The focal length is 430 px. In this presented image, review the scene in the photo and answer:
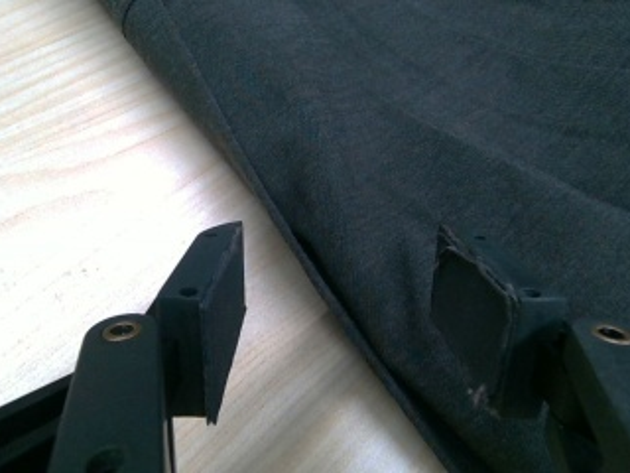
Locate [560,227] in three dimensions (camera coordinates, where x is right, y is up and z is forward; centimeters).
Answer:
(8.2, 0.3, 14.4)

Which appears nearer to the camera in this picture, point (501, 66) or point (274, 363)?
point (274, 363)

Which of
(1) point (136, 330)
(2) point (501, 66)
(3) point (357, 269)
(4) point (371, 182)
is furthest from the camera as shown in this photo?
(2) point (501, 66)

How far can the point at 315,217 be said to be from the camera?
137mm

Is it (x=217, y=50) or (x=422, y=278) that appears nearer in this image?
(x=422, y=278)

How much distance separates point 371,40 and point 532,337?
167 millimetres

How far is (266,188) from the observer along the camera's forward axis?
14.9 centimetres

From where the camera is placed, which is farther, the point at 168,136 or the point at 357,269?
the point at 168,136

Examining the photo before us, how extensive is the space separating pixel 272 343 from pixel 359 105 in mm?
101

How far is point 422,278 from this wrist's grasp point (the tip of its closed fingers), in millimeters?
35

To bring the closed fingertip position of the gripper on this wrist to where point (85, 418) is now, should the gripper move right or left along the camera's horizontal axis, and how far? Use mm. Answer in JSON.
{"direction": "left", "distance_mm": 35}

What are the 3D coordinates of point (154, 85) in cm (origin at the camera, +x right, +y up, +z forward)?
(-6.9, 6.5, 18.1)

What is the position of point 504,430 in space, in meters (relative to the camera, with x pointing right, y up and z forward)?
(0.043, -0.044, 0.096)

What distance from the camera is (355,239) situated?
135 mm

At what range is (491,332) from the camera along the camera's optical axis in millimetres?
78

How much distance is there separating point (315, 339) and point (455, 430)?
0.050m

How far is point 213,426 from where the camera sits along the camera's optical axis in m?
0.121

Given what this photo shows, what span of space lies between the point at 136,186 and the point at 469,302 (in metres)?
0.123

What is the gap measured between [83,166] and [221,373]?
11.3cm

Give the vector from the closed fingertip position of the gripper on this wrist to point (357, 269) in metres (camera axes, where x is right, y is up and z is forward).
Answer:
(0.006, -0.002, 0.016)

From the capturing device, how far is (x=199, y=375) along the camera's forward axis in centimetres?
7.4

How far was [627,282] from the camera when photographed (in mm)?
129

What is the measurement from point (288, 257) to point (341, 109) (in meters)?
0.064

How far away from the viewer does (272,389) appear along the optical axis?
0.129 metres

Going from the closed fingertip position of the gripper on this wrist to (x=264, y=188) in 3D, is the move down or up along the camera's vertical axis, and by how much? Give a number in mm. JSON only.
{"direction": "up", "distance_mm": 24}

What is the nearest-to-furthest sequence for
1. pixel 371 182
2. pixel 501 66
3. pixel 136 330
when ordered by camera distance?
pixel 136 330, pixel 371 182, pixel 501 66

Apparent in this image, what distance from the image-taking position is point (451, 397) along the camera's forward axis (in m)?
0.106
